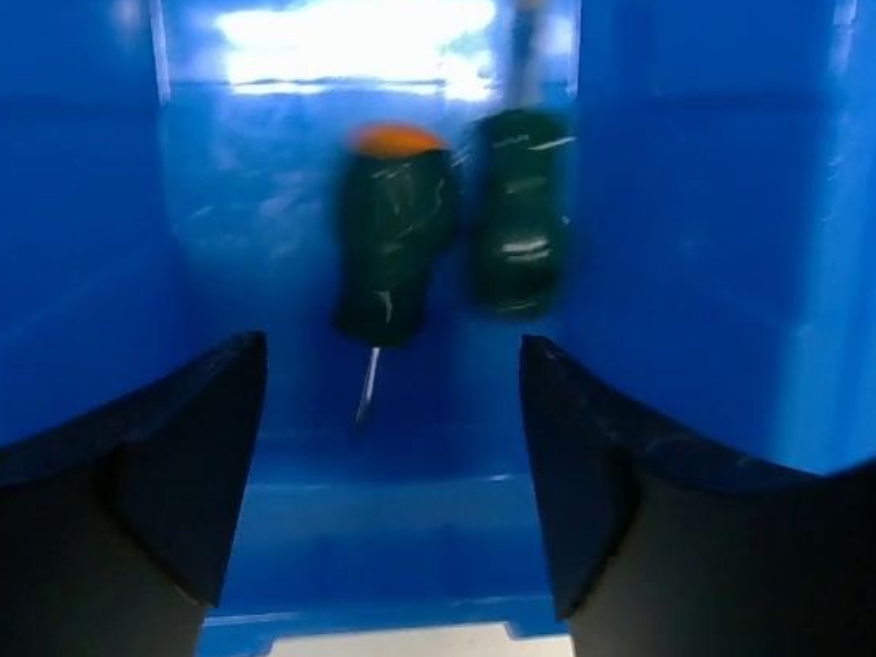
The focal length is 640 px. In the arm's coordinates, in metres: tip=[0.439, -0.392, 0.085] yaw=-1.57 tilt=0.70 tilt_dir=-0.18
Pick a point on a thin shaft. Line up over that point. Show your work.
Thin shaft: pixel (377, 351)
Spot straight below the gripper: (376, 310)
Error right in the picture ≈ 0.002 m
Error up in the picture ≈ -0.020 m
Picture right, in the arm's axes = (cos(yaw), sin(yaw)) = (cos(-1.57), sin(-1.57)) = (0.001, -1.000)
Picture up, in the arm's axes = (-sin(yaw), cos(yaw)) = (1.000, 0.001)
Move = error right * picture right + error up * picture up = 0.002 * (0.001, -1.000) + (-0.020) * (1.000, 0.001) = (-0.020, -0.002) m
Target = tip + move = (0.439, -0.392) + (-0.020, -0.002) = (0.419, -0.394) m
Length of the move = sqrt((-0.020)^2 + (-0.002)^2) = 0.02010 m
Lined up before moving (within 0.02 m)? 0.02010 >= 0.02, so no
